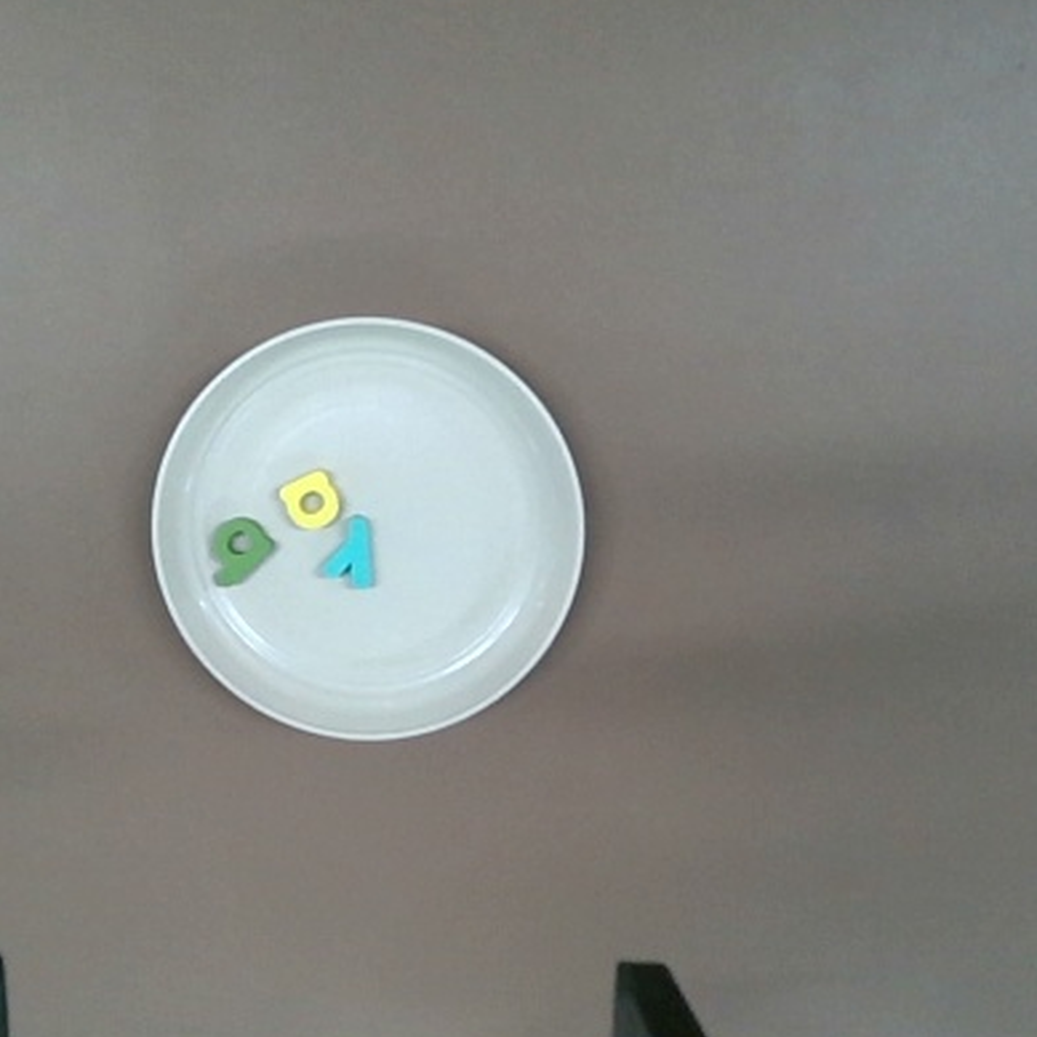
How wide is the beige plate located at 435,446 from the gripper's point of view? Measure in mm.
Close to 198 mm.
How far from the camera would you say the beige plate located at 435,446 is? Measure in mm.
Maybe 481 mm.
